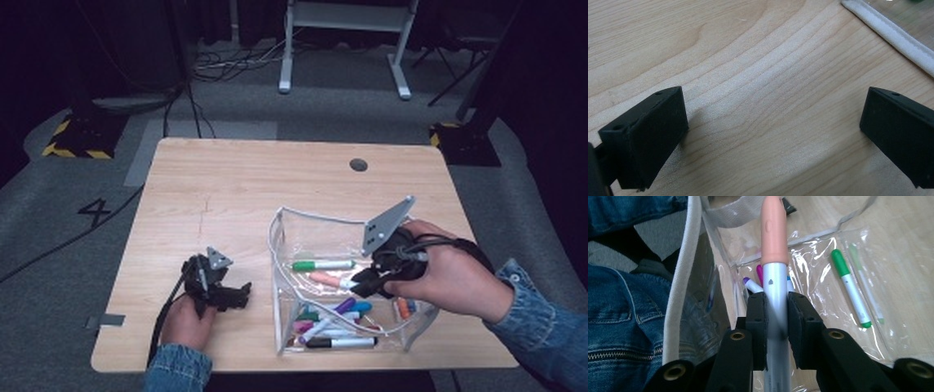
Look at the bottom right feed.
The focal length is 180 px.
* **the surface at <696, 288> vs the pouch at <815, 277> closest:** the pouch at <815, 277>
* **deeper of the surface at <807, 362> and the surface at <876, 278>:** the surface at <876, 278>
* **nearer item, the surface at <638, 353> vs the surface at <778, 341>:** the surface at <778, 341>
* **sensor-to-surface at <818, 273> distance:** 0.30 m
